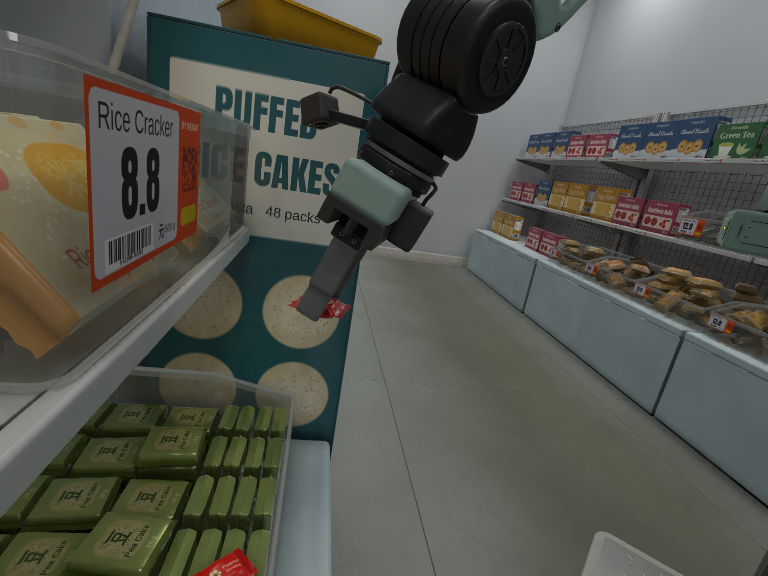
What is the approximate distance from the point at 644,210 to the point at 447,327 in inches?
48.80

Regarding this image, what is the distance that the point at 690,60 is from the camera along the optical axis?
2513 millimetres

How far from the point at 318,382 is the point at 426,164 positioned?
431 millimetres

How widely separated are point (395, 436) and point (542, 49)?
11.937ft

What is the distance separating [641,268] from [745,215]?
1.768 m

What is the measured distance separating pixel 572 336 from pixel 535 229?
1073 mm

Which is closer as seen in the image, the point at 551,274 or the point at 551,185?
the point at 551,274

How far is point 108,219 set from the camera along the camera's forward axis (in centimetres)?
18.1

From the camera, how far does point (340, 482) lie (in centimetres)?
111.6

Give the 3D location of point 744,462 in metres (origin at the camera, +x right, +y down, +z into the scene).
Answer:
(1.193, 0.578, 1.375)

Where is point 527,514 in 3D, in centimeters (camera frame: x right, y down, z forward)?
(38.5, 60.8, 111.5)

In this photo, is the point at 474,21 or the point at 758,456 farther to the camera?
the point at 758,456

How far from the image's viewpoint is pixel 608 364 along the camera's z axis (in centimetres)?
202.8

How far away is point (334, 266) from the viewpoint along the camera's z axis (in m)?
0.325

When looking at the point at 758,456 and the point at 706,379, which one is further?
the point at 706,379

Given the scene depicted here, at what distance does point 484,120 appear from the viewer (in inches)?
145.68

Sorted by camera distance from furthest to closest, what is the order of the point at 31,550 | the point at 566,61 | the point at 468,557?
the point at 566,61
the point at 468,557
the point at 31,550

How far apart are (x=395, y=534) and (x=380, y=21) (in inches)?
142.75

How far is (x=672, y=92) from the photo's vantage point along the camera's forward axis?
261.8 centimetres

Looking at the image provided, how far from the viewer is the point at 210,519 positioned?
41.7cm

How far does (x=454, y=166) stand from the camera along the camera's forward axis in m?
3.787

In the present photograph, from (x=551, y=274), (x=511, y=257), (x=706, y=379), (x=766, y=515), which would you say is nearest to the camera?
(x=766, y=515)

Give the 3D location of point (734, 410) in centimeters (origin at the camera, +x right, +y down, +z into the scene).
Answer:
(120.3, 42.0, 142.5)
